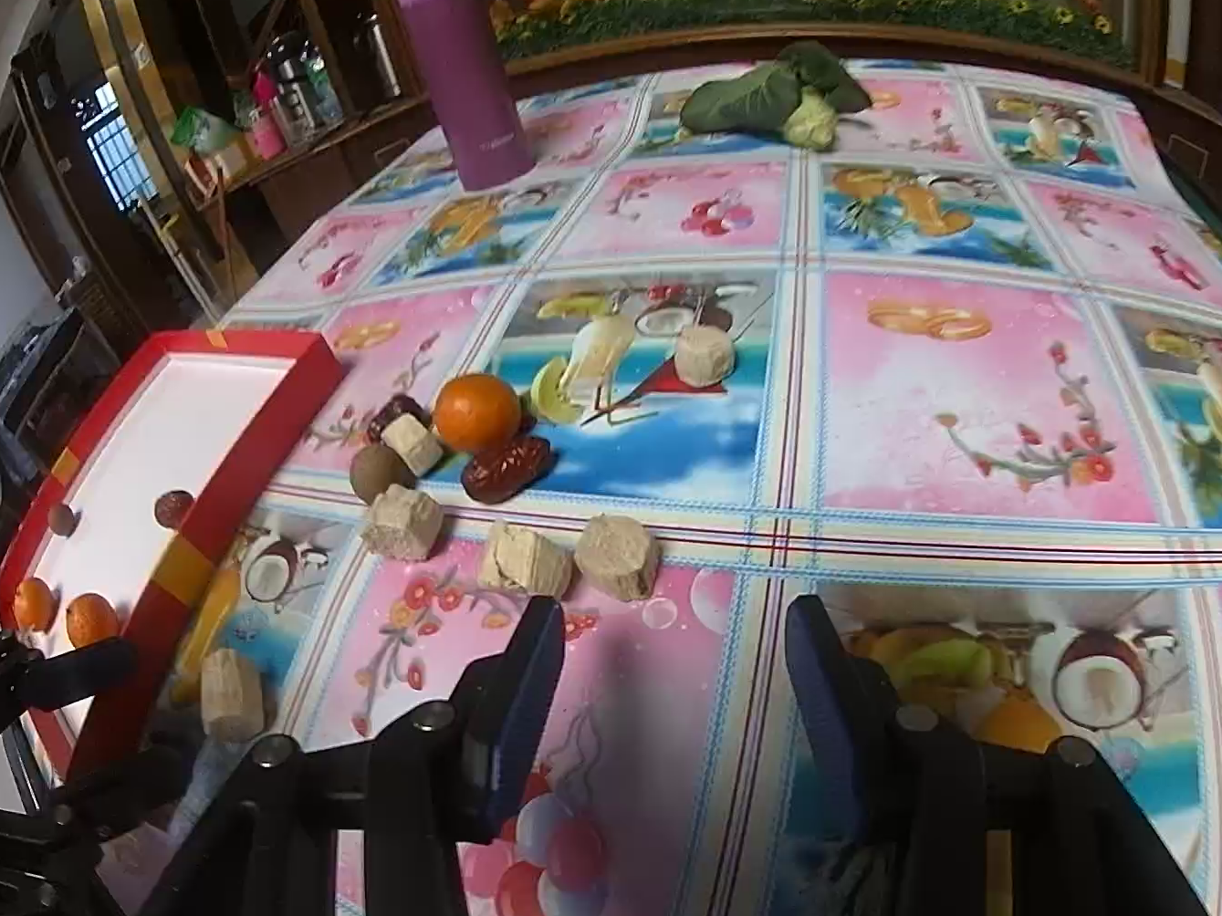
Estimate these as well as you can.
[INFO] the rounder beige chunk near (x=614, y=551) est. width: 0.023 m
[INFO] est. distance the purple flask near (x=477, y=106) to the rounder beige chunk near (x=614, y=551): 0.375 m
[INFO] farther from viewpoint the rounder beige chunk near (x=614, y=551) vs the orange near (x=477, y=411): The orange
[INFO] the purple flask near (x=477, y=106) camera depth: 0.340 m
